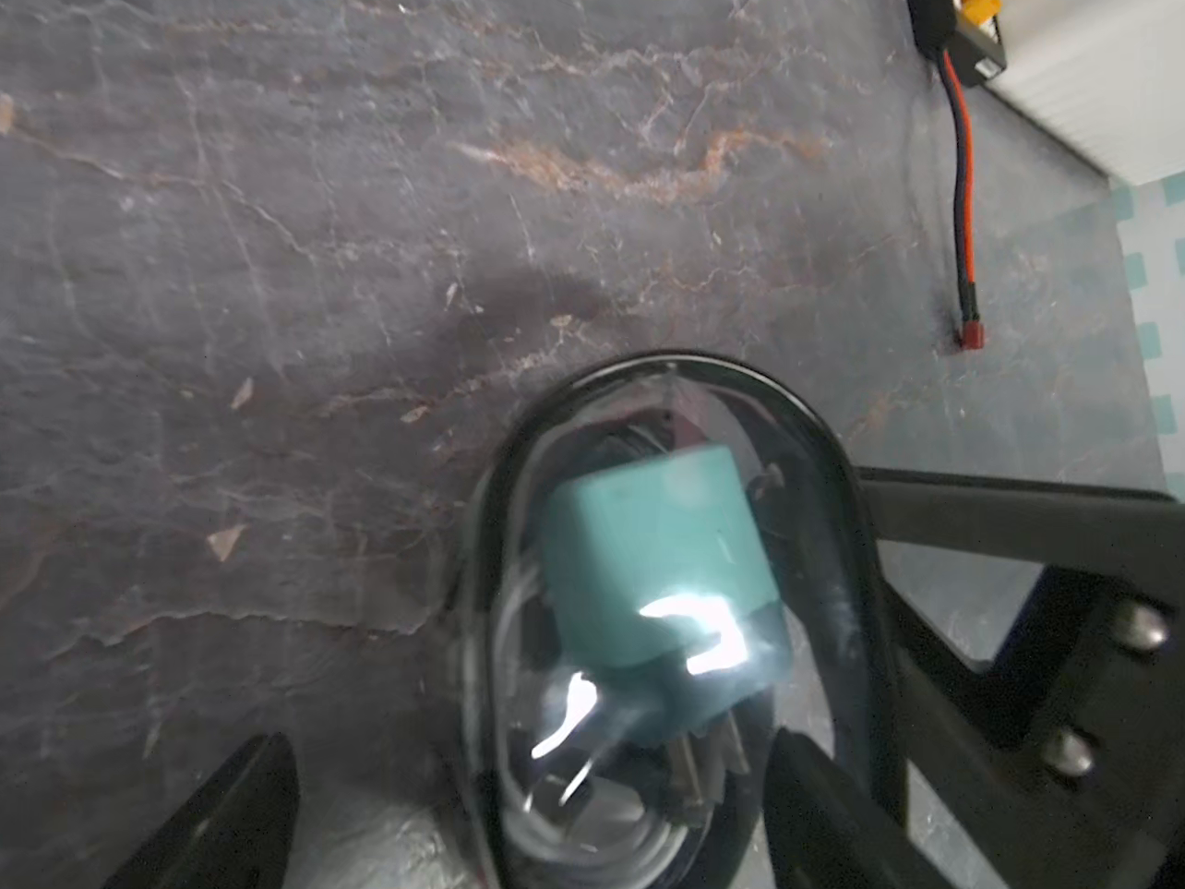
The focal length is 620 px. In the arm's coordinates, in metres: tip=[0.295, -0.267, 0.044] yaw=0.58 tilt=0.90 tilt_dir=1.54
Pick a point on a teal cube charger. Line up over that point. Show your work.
Teal cube charger: at (660, 574)
Where the gripper would land: (425, 729)
Error right in the image ≈ 0.020 m
Error up in the image ≈ 0.027 m
Image right, in the arm's axes = (cos(yaw), sin(yaw)) = (cos(0.58), sin(0.58)) = (0.836, 0.548)
Image up, in the arm's axes = (-sin(yaw), cos(yaw)) = (-0.548, 0.836)
Move = error right · image right + error up · image up = 0.020 · (0.836, 0.548) + 0.027 · (-0.548, 0.836) = (0.002, 0.034) m
New position = tip + move = (0.295, -0.267) + (0.002, 0.034) = (0.297, -0.233) m
Length of the move = √(0.002² + 0.034²) = 0.034 m
Lined up before moving (within 0.02 m)? 0.034 ≥ 0.02, so no
